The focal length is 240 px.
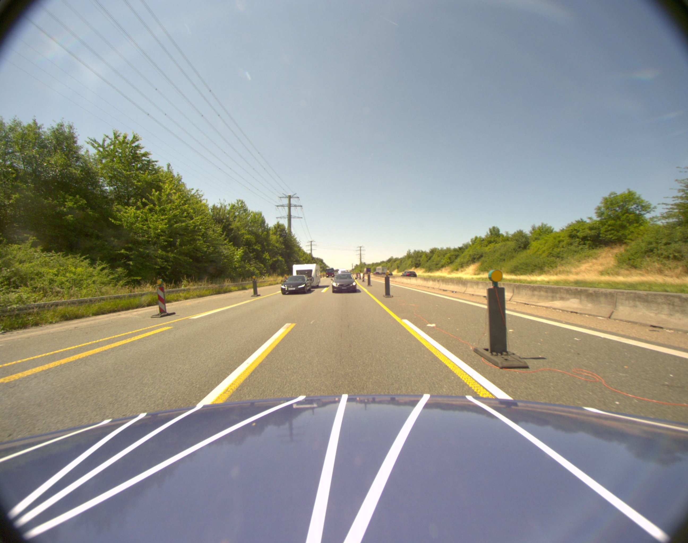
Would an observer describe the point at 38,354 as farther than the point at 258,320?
No

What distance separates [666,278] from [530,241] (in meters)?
24.5

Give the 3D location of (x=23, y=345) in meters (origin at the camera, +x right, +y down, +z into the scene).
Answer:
(-8.68, 1.92, 6.52)

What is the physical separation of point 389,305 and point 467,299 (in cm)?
446

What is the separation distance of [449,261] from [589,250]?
3963 centimetres

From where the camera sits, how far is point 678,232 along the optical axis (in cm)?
2219

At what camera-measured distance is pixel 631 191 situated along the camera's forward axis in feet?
94.5

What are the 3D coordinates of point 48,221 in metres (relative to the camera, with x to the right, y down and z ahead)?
(-18.18, -3.23, 14.82)

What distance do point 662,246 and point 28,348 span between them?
140 ft

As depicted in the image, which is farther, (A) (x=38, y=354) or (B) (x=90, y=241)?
(B) (x=90, y=241)

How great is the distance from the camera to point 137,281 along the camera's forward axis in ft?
58.7

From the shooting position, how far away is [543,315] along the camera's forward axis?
819 cm

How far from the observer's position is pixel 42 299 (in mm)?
10264

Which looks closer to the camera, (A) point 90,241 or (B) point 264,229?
(A) point 90,241

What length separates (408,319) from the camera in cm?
816

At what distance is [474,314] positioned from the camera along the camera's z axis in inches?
346

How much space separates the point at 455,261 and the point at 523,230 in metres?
23.0

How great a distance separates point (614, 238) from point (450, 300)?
32.7m

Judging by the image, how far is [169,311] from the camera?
1197cm

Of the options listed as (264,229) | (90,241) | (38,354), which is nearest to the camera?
(38,354)

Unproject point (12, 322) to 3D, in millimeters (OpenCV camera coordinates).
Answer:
(-11136, 1627, 8080)

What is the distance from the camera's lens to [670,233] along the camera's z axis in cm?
2256

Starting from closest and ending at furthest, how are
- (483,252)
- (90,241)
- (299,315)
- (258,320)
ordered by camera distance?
(258,320)
(299,315)
(90,241)
(483,252)
